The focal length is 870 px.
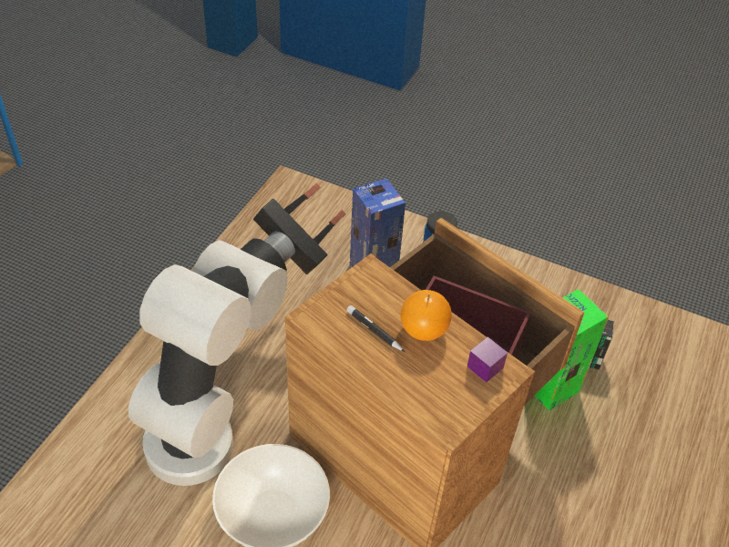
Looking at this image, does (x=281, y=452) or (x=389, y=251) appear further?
(x=389, y=251)

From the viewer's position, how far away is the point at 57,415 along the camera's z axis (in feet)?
7.024

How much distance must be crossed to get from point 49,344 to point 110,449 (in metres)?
0.998

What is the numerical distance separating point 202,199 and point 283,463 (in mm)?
1477

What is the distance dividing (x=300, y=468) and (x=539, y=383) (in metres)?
0.389

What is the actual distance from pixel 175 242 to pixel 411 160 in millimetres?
818

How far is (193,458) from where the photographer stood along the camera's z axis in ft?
4.410

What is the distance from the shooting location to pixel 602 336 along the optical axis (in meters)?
1.471

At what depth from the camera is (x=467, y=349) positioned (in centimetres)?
117.6

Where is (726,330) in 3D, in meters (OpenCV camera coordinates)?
(0.671, 0.106, 1.608)

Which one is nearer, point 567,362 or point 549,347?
point 549,347

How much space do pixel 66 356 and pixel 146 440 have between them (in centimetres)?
100.1

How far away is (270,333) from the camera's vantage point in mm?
1559

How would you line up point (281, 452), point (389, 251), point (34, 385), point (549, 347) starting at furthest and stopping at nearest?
point (34, 385)
point (389, 251)
point (281, 452)
point (549, 347)

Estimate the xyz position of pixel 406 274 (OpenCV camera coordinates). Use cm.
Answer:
(6.7, 0.2, 136.3)

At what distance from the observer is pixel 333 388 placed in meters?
1.202

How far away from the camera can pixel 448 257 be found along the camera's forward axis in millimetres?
1373

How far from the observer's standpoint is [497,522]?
133.0 cm

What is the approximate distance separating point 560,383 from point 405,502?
351 millimetres

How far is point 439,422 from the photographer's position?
1.096 meters

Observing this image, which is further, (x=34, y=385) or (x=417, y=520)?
(x=34, y=385)

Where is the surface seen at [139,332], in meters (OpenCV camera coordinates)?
(-0.401, 0.105, 1.548)

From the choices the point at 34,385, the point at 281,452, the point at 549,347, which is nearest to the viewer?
the point at 549,347
